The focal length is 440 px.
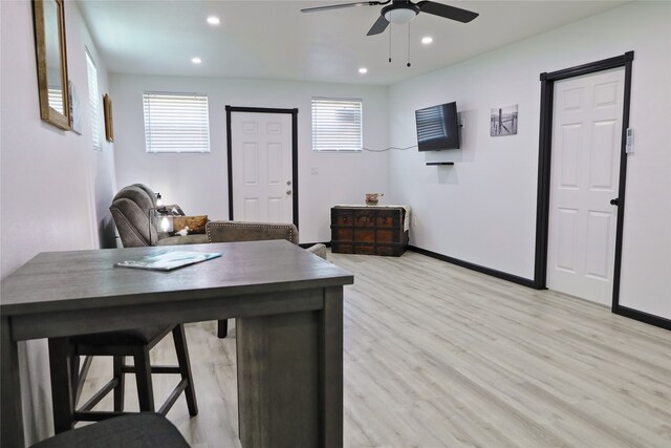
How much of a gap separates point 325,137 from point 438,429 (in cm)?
542

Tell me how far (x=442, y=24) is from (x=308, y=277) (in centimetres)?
349

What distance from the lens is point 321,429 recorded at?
1.38m

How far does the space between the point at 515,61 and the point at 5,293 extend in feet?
16.0

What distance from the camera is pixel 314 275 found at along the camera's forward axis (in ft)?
4.31

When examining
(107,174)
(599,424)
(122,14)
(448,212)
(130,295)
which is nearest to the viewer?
(130,295)

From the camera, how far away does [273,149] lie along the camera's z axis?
21.9 ft

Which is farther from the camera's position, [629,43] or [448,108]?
[448,108]

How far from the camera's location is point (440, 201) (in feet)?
19.6

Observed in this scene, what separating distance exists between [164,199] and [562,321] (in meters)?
5.14

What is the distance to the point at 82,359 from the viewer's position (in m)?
2.70

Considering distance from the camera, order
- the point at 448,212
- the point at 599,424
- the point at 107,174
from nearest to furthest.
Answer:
1. the point at 599,424
2. the point at 107,174
3. the point at 448,212

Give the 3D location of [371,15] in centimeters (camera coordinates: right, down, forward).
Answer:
(31, -176, 374)

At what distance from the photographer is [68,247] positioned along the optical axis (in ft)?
7.75

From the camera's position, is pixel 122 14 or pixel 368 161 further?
pixel 368 161

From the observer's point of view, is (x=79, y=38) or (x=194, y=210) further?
(x=194, y=210)

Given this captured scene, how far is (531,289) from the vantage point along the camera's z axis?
4.50m

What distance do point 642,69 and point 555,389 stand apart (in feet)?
8.63

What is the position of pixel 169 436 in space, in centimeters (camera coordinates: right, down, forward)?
(-39, 49, 103)

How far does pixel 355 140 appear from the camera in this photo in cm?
709

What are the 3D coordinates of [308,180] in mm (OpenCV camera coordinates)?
(-415, -667, 6852)

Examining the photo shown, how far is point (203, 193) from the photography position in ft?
20.9

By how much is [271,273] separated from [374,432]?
1.13m
